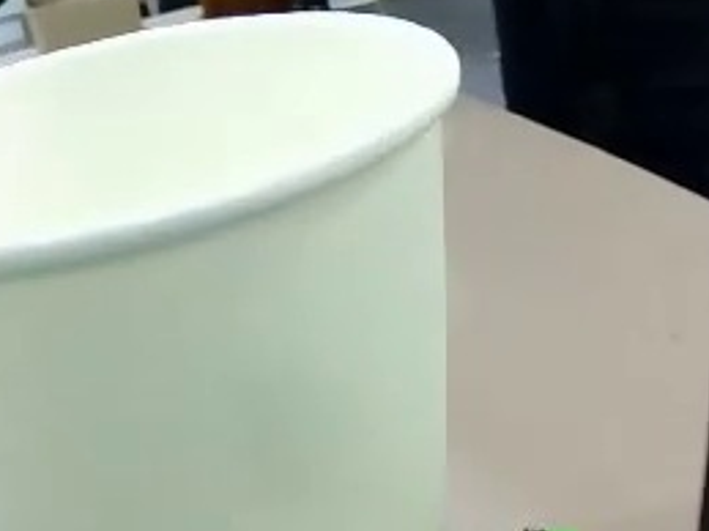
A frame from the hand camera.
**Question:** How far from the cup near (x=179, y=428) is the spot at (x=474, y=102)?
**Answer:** approximately 56.4 centimetres

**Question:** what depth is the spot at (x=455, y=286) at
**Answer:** approximately 41.3 centimetres

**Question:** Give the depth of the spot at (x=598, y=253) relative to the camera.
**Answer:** approximately 42.2 centimetres

